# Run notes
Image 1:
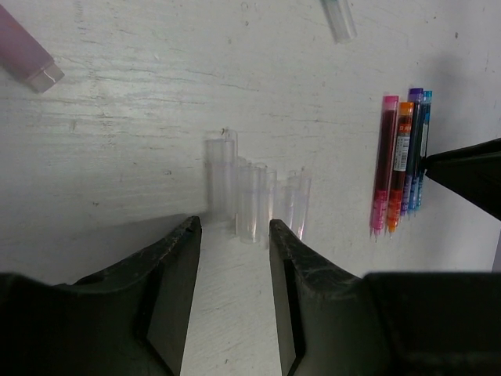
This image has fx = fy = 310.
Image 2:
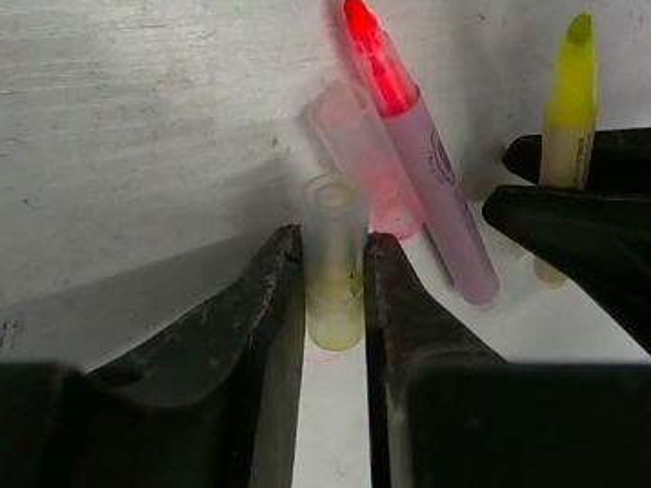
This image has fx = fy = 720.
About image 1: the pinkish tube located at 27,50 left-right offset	left 62 mm
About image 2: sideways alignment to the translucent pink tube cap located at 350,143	right 3 mm
